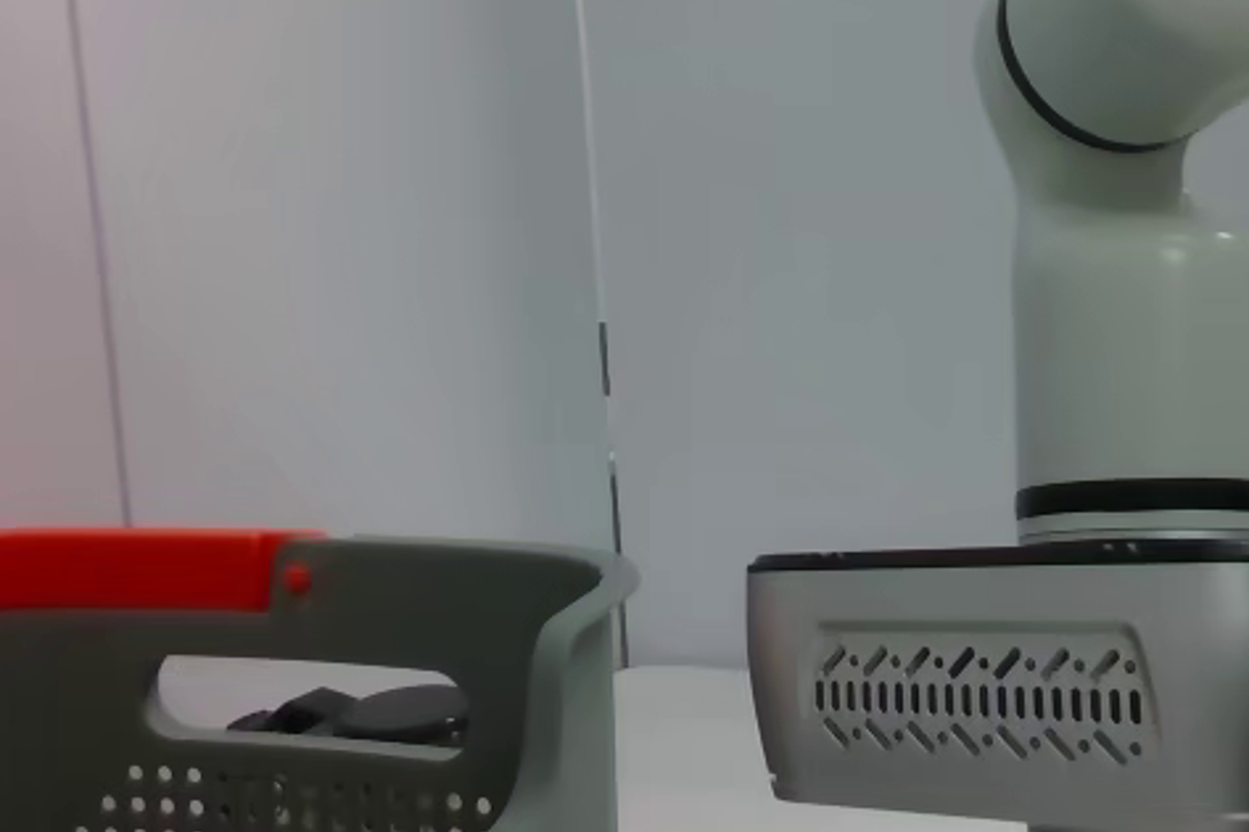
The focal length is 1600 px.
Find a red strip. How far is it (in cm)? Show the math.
Pixel: (17, 569)
Edges: (123, 530), (124, 609)
Size in pixels = √((124 - 123)² + (609 - 530)²) = 79 px
Physical size ≈ 2.4 cm
Distance from the camera = focal length × physical size / size in pixels = 1600 × 2.4 / 79 = 48.6 cm
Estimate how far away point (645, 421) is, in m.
0.954
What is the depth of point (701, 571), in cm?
95.7
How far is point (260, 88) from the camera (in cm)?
68.1
